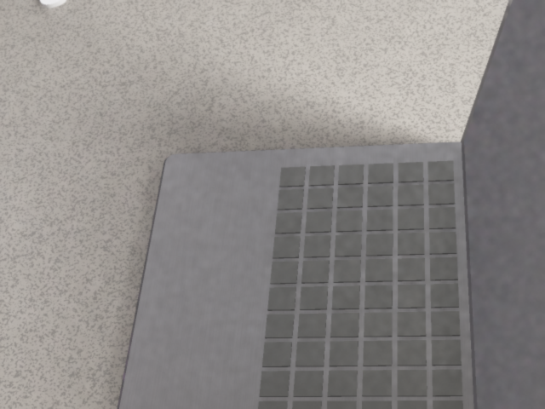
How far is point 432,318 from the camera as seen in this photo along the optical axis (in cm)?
59.6

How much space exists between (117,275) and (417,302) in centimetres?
19.3

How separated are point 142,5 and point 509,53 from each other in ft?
1.186

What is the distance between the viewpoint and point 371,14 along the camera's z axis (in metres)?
0.787

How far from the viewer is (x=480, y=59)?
2.429ft

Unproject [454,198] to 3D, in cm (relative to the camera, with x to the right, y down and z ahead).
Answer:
(11.2, -0.3, 64.8)

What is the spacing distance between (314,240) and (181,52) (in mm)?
223

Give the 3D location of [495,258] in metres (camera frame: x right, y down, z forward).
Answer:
(0.116, 0.028, 0.548)

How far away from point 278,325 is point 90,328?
12.0cm

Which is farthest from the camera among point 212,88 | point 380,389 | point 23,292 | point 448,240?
point 212,88

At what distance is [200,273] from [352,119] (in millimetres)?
162

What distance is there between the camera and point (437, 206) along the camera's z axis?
2.125ft

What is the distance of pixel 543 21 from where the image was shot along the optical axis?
1.658 feet

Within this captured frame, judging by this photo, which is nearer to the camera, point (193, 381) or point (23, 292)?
point (193, 381)

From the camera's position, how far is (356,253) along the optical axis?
633 mm

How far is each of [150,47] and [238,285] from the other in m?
0.251

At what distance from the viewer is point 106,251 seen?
2.231 feet

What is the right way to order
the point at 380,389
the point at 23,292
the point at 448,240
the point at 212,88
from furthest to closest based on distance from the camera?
the point at 212,88, the point at 23,292, the point at 448,240, the point at 380,389

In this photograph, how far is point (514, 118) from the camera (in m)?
0.541

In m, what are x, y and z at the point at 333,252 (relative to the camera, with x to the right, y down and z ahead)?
(0.037, 0.029, 0.637)

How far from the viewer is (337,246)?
2.094ft

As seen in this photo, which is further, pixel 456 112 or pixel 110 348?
pixel 456 112

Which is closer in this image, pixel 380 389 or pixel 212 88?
pixel 380 389
